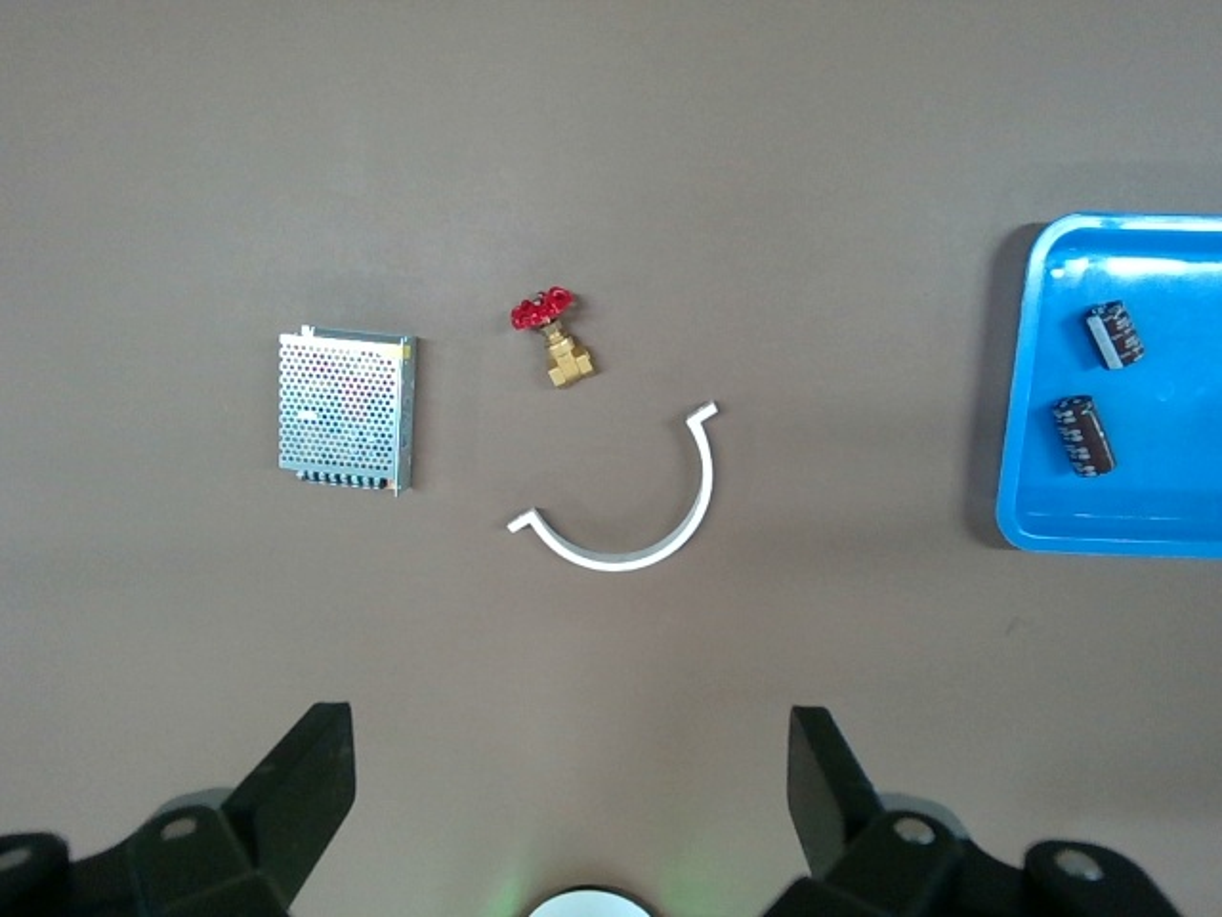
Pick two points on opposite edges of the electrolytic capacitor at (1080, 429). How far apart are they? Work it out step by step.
Actual span ≈ 6.6 cm
Edges: (1069, 398), (1098, 475)
Span in the image = √((1098 − 1069)² + (475 − 398)²) = 82 px
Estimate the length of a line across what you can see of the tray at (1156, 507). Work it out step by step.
Actual span ≈ 26.5 cm
Edges: (1109, 214), (1109, 553)
Span in the image = 553 − 214 = 339 px
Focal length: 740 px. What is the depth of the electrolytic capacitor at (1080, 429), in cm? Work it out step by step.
Depth = focal length × actual span / span in the image = 740 × 6.6 / 82 = 59.6 cm
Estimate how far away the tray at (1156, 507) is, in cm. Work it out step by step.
Depth = focal length × actual span / span in the image = 740 × 26.5 / 339 = 57.8 cm
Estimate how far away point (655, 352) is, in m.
0.61
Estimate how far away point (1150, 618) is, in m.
0.64
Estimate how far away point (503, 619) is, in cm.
66.1
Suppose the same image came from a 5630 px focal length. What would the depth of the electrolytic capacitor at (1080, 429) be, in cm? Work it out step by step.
Depth = focal length × actual span / span in the image = 5630 × 6.6 / 82 = 453.1 cm
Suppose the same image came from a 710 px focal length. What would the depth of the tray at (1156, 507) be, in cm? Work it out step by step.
Depth = focal length × actual span / span in the image = 710 × 26.5 / 339 = 55.5 cm
